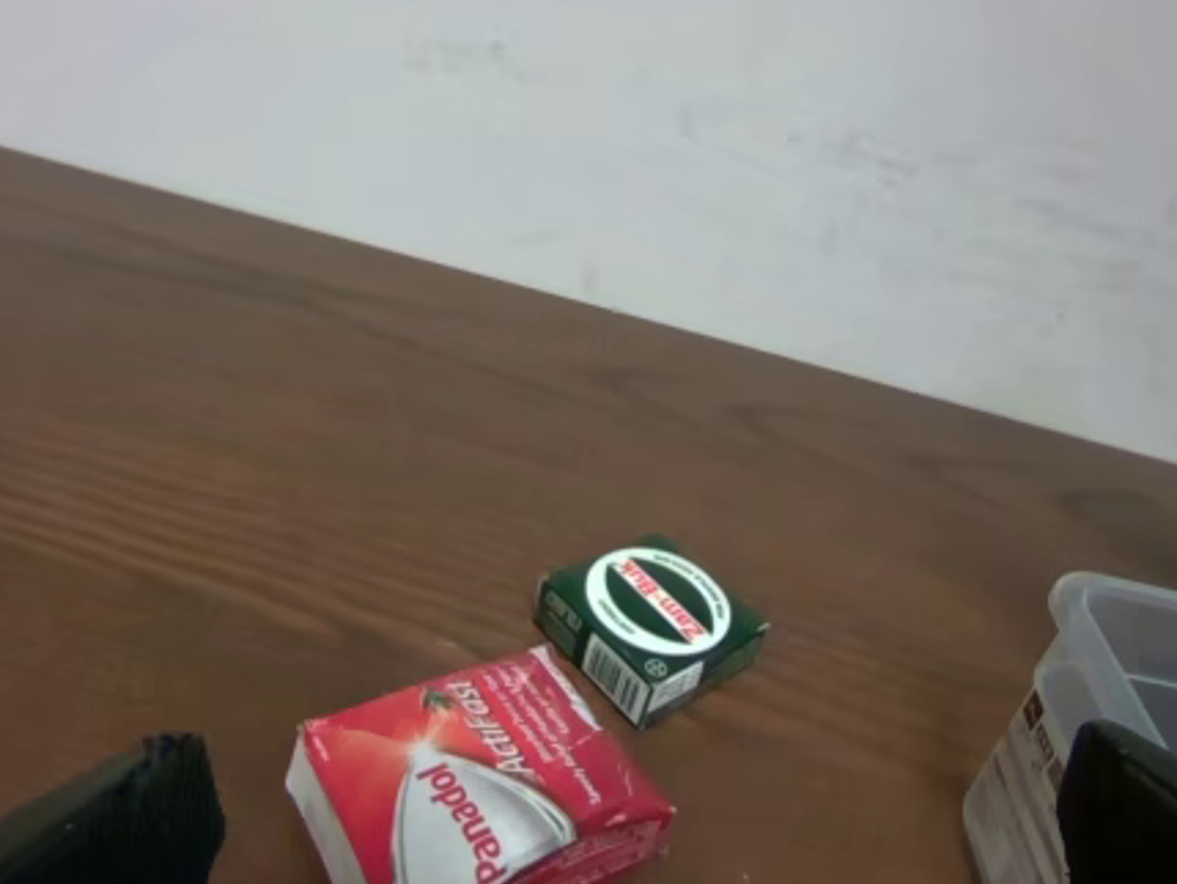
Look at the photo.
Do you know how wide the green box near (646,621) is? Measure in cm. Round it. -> 6 cm
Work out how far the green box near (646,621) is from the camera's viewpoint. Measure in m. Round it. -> 0.32 m
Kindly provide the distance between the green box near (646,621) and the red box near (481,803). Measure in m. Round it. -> 0.11 m
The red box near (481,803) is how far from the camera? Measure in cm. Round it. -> 23 cm
